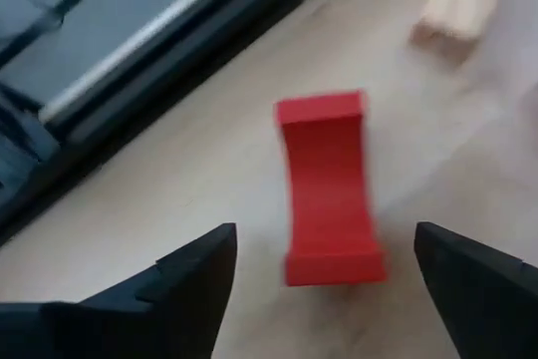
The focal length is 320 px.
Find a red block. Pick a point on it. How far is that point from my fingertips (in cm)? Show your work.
Where the fingertips would meet: pixel (326, 239), depth ≈ 11.0 cm
Red block: pixel (334, 257), depth ≈ 9.7 cm
Forward = object depth − fingertip depth = 9.7 − 11.0 = -1.3 cm
Right of the fingertips ≈ 0.1 cm
Down from the fingertips ≈ 0.3 cm
Straight-line distance = √(forward² + right² + down²) = √((-1.3)² + 0.1² + 0.3²) = 1.3 cm
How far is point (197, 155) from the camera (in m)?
0.14
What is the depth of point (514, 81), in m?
0.13
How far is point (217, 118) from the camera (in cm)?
14.3
